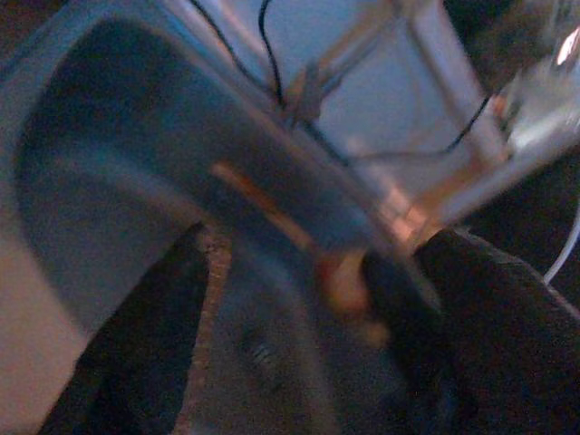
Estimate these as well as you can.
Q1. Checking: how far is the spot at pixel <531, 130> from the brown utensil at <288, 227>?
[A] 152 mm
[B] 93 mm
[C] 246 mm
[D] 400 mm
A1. D

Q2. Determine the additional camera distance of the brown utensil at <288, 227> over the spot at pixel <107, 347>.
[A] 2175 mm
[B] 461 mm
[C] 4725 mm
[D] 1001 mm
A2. B

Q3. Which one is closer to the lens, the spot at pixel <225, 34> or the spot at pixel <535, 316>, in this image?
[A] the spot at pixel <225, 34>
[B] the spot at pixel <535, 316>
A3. B

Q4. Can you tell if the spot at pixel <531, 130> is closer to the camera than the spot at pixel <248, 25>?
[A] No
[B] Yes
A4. A

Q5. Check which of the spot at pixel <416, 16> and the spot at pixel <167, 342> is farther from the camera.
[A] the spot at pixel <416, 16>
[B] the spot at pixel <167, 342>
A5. A

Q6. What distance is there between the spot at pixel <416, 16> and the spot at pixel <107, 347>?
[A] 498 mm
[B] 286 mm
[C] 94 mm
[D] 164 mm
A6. A

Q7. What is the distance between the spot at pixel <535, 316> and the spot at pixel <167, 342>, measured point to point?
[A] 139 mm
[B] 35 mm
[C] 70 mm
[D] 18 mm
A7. C

